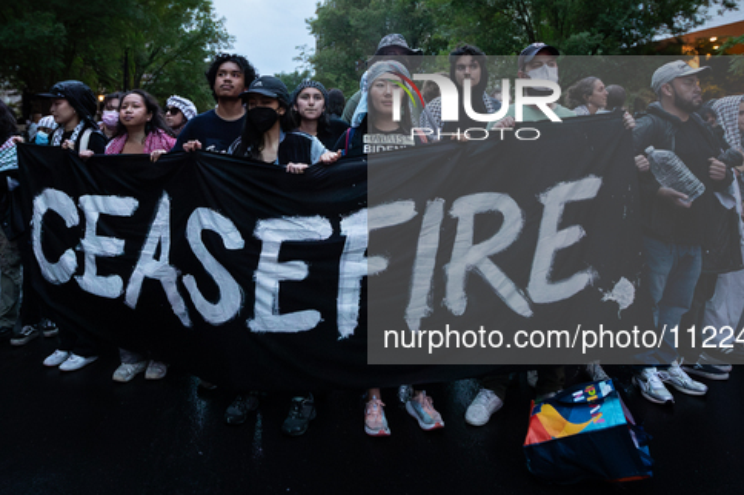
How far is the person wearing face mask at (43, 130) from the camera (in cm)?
608.6
